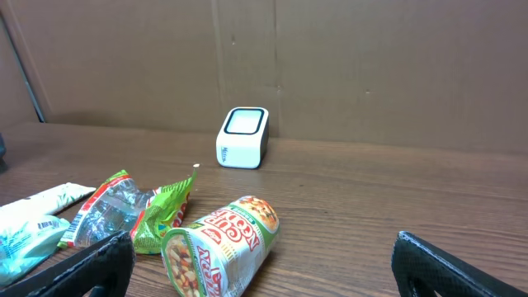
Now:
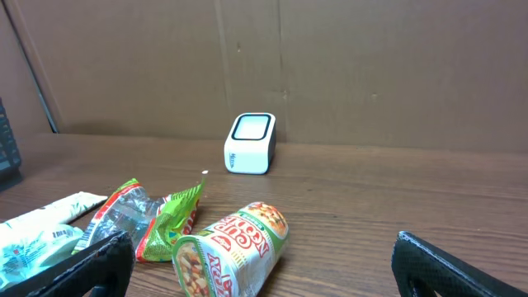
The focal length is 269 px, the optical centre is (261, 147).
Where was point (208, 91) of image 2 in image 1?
[201, 84]
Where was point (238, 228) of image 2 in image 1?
[229, 221]
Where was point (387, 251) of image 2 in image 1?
[376, 246]
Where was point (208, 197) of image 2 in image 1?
[199, 190]
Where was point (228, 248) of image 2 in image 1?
[219, 241]
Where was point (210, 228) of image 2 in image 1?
[201, 221]
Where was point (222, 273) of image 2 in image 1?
[211, 266]
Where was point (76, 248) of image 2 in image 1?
[62, 240]
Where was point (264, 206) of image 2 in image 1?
[255, 200]
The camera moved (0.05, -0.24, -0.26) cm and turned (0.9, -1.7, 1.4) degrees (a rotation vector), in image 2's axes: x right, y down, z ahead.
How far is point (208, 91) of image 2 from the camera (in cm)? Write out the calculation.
Match in image 1: (201, 84)
Lens distortion: small
With the camera's turn undone = (201, 84) rotated by (-0.9, 1.7, -1.4) degrees = (208, 90)
Shift in y = 90 − 91 = -1 px, too small to triangulate
Depth by eye ≈ 68.4 cm
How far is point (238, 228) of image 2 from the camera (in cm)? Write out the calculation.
Match in image 1: (229, 221)
Lens distortion: small
With the camera's turn undone = (229, 221) rotated by (-0.9, 1.7, -1.4) degrees = (239, 226)
Shift in y = 226 − 228 = -2 px, too small to triangulate
Depth by eye ≈ 26.8 cm
